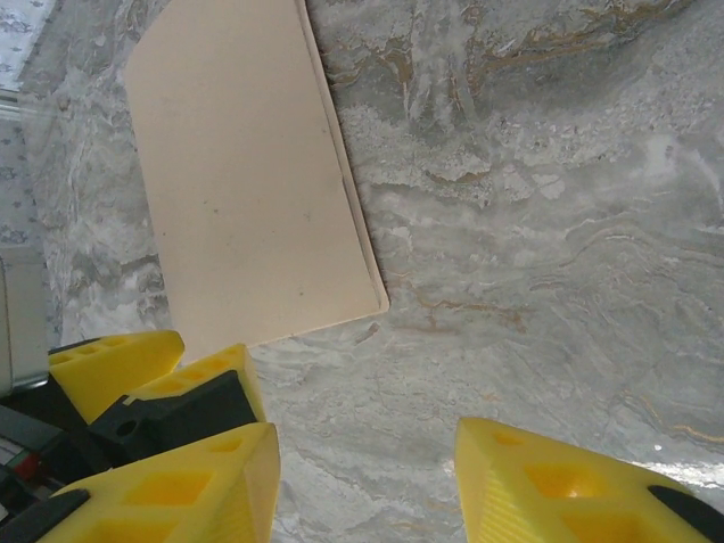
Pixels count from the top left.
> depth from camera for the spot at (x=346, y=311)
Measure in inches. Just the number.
12.2
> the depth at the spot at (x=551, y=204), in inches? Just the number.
8.6
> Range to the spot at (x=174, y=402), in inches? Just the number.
5.8
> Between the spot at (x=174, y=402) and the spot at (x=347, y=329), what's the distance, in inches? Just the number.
6.8
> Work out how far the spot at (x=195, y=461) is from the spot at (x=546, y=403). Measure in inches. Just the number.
8.0
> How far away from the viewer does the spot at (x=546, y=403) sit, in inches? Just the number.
9.0
